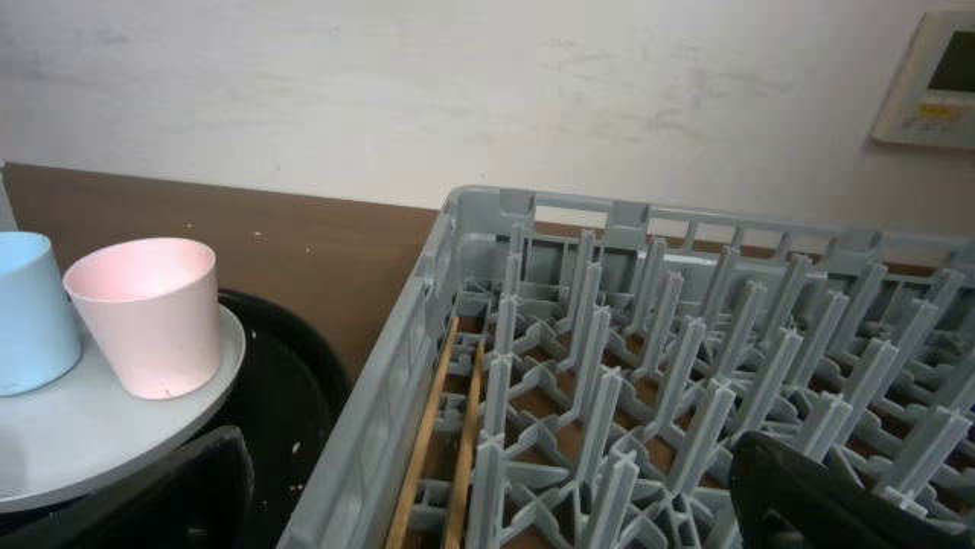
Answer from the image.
Operator: Is a left pan the correct fix for the light-blue cup @ (38, 330) being off-centre?
Robot: Yes
Operator: If I pad the canvas so the pink cup @ (140, 284) ends up centred, which side needs the extra padding, left or right?
Robot: Left
Operator: If you cut the photo in half but wanted to keep the pink cup @ (140, 284), which half would you keep, left or right?
Robot: Left
